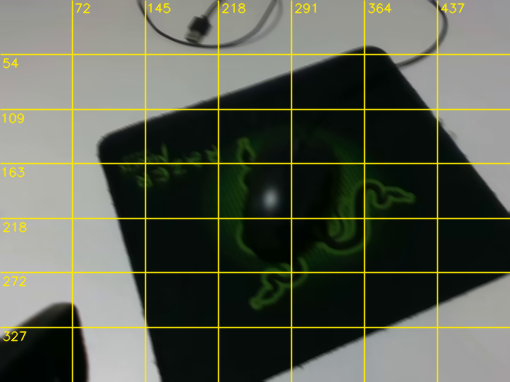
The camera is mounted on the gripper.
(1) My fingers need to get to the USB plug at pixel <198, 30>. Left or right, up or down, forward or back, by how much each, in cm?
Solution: Left 8.0 cm / up 3.6 cm / forward 43.7 cm.
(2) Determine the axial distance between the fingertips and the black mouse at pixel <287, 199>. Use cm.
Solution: 23.8 cm.
